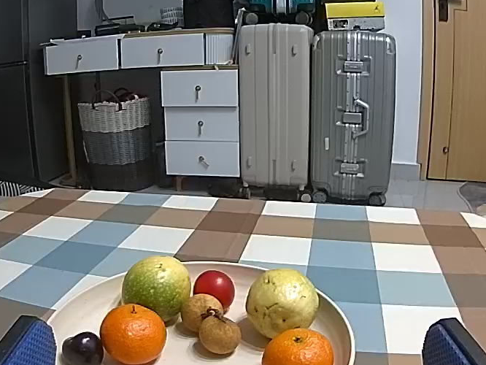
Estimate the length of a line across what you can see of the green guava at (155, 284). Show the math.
True size ≈ 4.7 cm
Endpoints: (127, 271), (188, 300)
Size in pixels = √((188 − 127)² + (300 − 271)²) = 68 px
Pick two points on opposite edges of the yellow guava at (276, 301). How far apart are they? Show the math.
True size ≈ 4.7 cm
Endpoints: (246, 311), (317, 290)
Size in pixels = √((317 − 246)² + (311 − 290)²) = 74 px
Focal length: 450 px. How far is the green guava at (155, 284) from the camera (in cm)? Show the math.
Distance = focal length × true size ÷ size in pixels = 450 × 4.7 ÷ 68 = 31.1 cm
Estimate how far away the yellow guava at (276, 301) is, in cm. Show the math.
Distance = focal length × true size ÷ size in pixels = 450 × 4.7 ÷ 74 = 28.6 cm
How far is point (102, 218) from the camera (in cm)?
53.1
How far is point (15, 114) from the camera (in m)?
2.058
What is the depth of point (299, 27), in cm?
171.8
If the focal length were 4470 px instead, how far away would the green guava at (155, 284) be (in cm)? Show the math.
Distance = focal length × true size ÷ size in pixels = 4470 × 4.7 ÷ 68 = 309.0 cm
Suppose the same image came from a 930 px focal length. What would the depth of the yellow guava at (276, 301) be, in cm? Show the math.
Distance = focal length × true size ÷ size in pixels = 930 × 4.7 ÷ 74 = 59.1 cm
